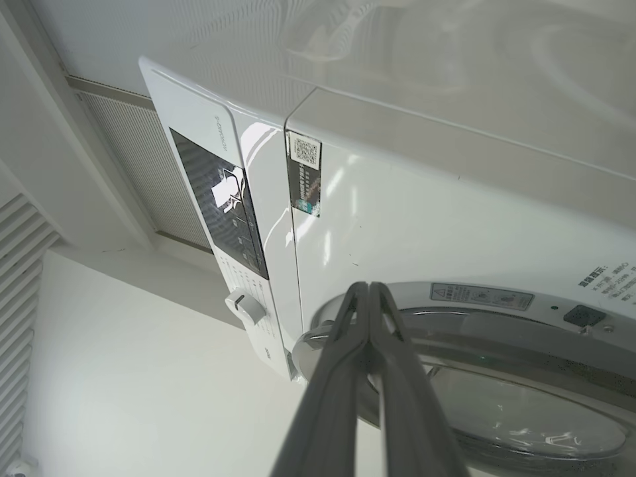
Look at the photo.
Next: depth of pixel (165, 368) minus depth of pixel (409, 95). Answer in centimeters. Round it. 109 cm
Tell me the distance from the viewpoint to pixel (307, 97). Answer in centimeters. Round it. 22 cm
ok so pixel (599, 244) and pixel (389, 78), which one is further away from the camera in this shot Pixel (389, 78)
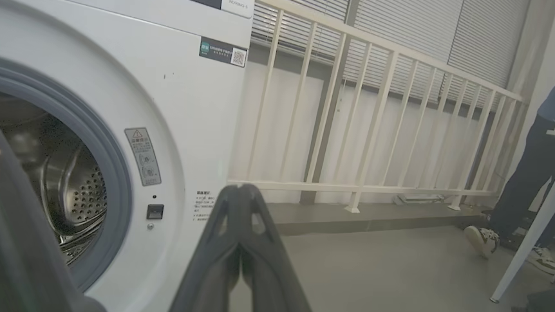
Tell me the distance from the viewpoint to pixel (448, 107). Answer in centimeters. Round it. 170 cm
ok so pixel (332, 86) and pixel (478, 213), which one is further away from the camera in this shot Pixel (478, 213)
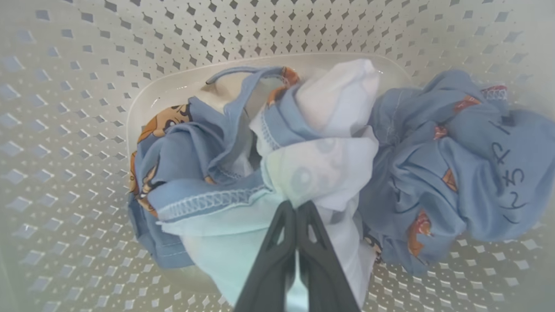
Tell me the distance from the viewpoint to pixel (387, 308). Answer in centimeters. Round it. 17 cm
ok so pixel (129, 85) and pixel (553, 34), which one is further away from the camera in this shot Pixel (129, 85)
